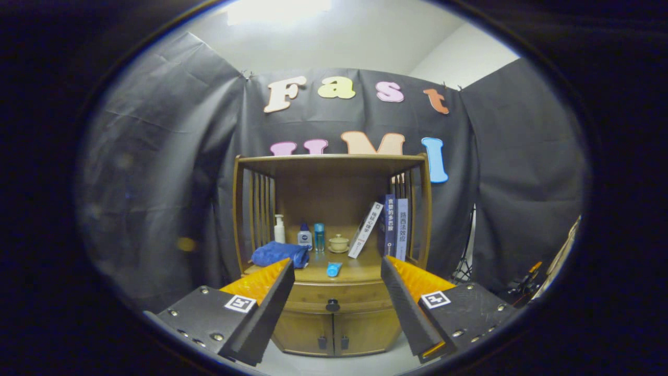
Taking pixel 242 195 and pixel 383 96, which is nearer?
pixel 242 195

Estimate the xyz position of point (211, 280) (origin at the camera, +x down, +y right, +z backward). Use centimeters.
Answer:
(50.9, -65.7, -59.2)

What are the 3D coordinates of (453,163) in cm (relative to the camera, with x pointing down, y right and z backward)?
(-21.7, 70.4, -85.2)

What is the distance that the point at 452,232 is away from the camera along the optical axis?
828 mm

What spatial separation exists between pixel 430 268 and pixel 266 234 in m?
0.924

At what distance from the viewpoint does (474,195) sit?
845 mm

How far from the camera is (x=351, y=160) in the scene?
463 millimetres

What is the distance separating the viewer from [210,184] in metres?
0.706

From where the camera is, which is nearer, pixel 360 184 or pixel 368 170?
pixel 368 170

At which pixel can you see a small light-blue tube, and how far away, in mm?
(333, 269), 446 mm

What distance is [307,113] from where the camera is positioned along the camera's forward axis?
0.839 metres

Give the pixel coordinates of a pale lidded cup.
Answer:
(338, 243)

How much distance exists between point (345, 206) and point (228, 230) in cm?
61.5

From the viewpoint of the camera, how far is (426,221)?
42.4 cm

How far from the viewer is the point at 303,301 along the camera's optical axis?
39.3cm

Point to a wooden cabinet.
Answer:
(333, 324)

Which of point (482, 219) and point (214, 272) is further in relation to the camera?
point (482, 219)

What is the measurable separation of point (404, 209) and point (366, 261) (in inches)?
9.77

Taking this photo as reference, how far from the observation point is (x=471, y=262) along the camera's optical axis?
82.8 cm

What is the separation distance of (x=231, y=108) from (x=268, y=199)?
2.370 ft

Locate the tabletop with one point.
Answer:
(360, 271)

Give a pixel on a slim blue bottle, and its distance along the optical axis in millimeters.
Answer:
(319,236), 672 millimeters

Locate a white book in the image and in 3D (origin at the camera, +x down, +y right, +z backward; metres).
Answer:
[365,230], at (0.144, 0.101, -0.594)
